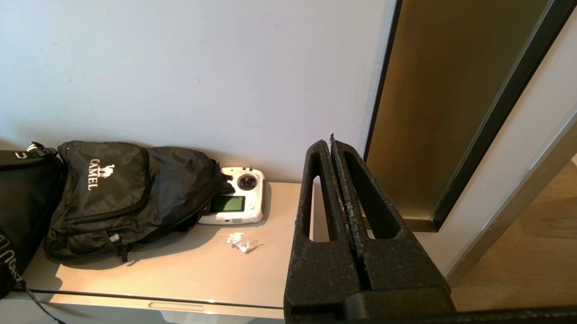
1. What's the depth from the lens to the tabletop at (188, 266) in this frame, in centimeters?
Maybe 67.1 centimeters.
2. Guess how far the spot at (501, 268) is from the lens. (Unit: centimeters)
Close to 152.4 centimeters.
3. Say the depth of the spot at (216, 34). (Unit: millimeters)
Estimated at 560 millimeters.
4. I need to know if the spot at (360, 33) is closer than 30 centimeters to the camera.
no
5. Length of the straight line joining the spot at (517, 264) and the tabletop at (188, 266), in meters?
Straight line: 1.710 meters.
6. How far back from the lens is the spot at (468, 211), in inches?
36.2 inches.
